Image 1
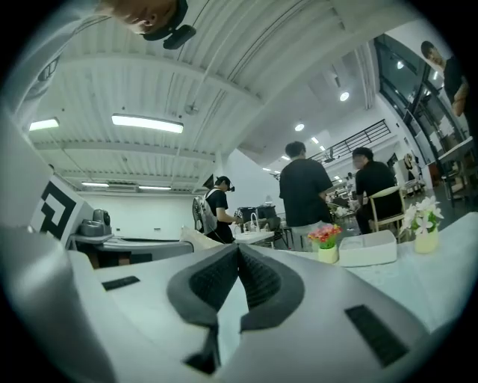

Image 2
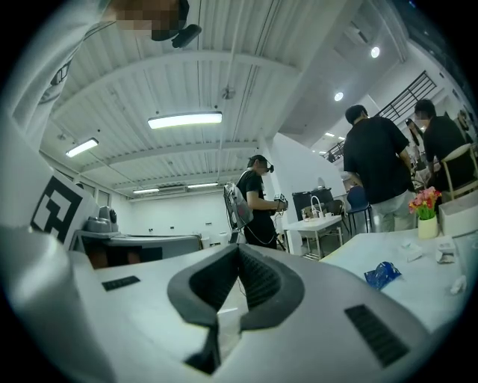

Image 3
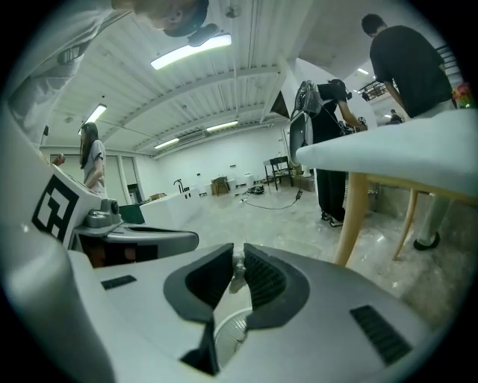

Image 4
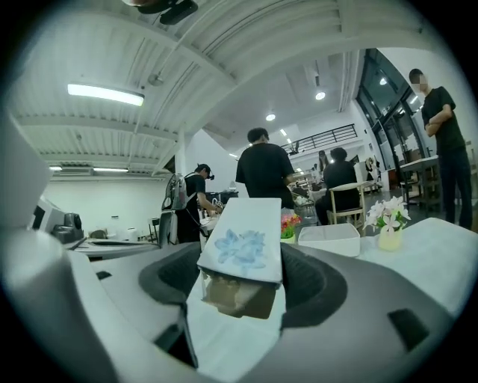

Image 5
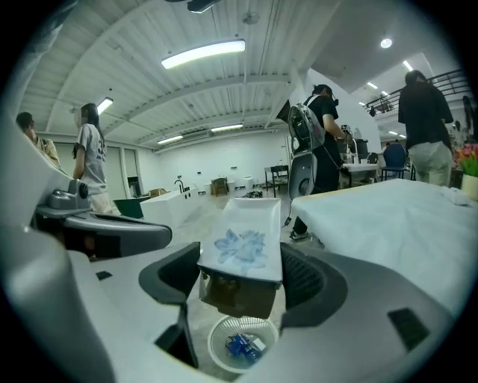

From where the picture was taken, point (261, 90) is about 2.31 meters away.
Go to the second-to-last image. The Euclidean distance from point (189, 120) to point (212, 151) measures 1.88 meters.
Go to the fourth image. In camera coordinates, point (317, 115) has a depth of 4.94 meters.
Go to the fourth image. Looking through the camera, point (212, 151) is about 3.92 meters away.
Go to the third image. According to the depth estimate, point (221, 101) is 2.81 meters from the camera.
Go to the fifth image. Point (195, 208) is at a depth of 2.86 meters.
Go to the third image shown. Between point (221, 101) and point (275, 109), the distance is 1.89 meters.
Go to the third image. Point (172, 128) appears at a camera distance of 3.47 meters.
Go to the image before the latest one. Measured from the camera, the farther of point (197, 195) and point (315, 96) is point (315, 96).
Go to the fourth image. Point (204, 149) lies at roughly 3.57 meters from the camera.
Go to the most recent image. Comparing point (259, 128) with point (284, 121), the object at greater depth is point (259, 128).
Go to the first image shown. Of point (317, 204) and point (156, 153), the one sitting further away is point (156, 153).
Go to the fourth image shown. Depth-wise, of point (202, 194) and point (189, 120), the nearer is point (202, 194).
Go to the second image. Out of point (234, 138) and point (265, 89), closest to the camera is point (265, 89).
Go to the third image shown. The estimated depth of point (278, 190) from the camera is 2.79 meters.
